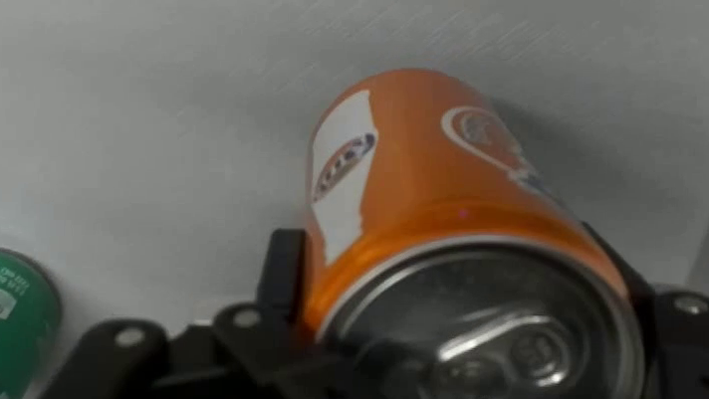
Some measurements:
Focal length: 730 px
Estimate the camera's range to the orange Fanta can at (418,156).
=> about 14.8 cm
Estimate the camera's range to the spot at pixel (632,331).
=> about 13.0 cm
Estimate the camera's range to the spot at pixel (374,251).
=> about 12.5 cm
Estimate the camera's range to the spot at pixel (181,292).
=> about 30.1 cm
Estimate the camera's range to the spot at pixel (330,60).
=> about 25.7 cm
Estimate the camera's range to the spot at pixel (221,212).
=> about 28.4 cm
